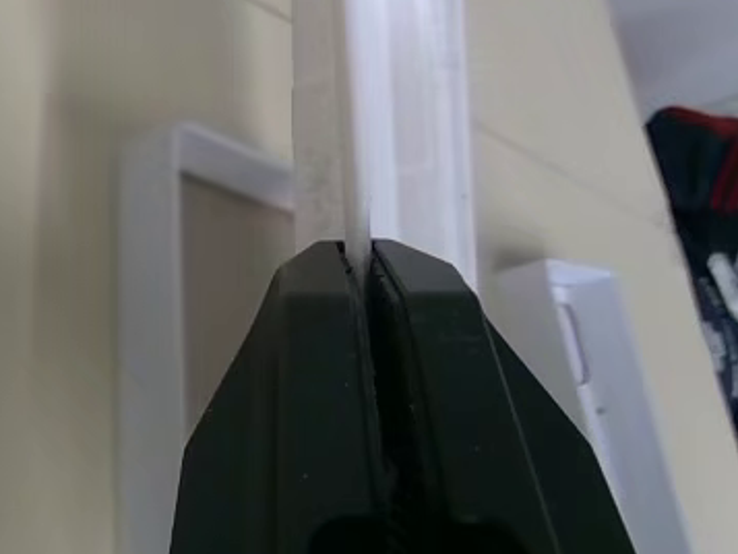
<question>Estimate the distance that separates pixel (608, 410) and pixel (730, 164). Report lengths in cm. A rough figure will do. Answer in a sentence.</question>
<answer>The direct distance between pixel (608, 410) and pixel (730, 164) works out to 66 centimetres.</answer>
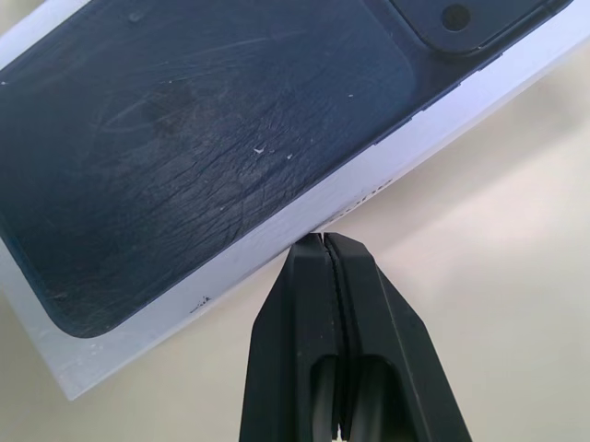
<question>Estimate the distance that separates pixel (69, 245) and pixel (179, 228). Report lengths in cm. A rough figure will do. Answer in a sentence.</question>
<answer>The direct distance between pixel (69, 245) and pixel (179, 228) works out to 3 centimetres.</answer>
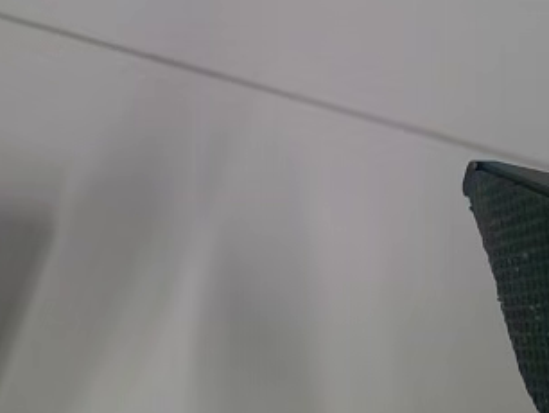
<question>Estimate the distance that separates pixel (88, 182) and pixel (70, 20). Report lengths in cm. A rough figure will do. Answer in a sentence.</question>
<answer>The direct distance between pixel (88, 182) and pixel (70, 20) works out to 7 centimetres.</answer>
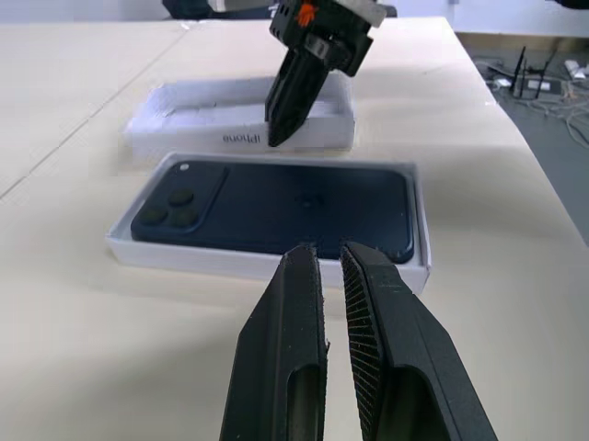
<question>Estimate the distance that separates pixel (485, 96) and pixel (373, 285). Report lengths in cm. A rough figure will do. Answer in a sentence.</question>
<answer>The direct distance between pixel (485, 96) and pixel (373, 285) works out to 34 centimetres.</answer>
